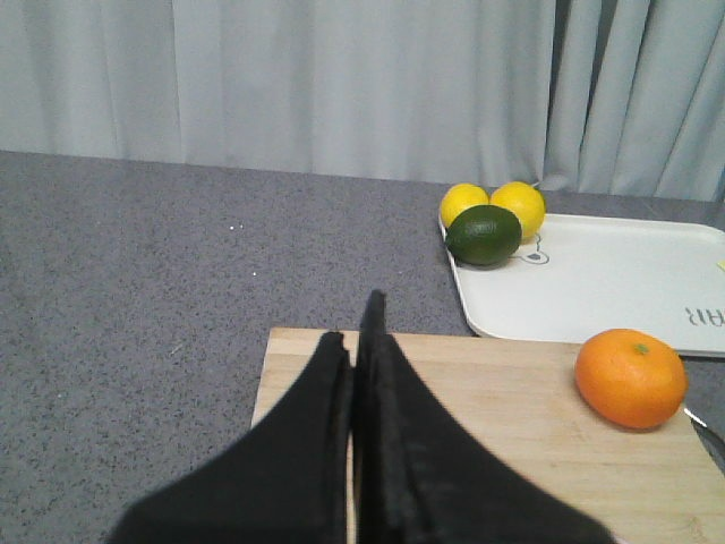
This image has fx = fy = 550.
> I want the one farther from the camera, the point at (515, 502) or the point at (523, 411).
The point at (523, 411).
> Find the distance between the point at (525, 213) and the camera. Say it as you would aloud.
Sixty-five centimetres.
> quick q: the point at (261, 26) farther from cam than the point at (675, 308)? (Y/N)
Y.
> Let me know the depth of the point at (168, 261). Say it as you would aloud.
Fifty-nine centimetres.
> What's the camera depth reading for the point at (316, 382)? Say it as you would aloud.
Ten centimetres.
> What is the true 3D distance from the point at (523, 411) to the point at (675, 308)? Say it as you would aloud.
Twenty-six centimetres.
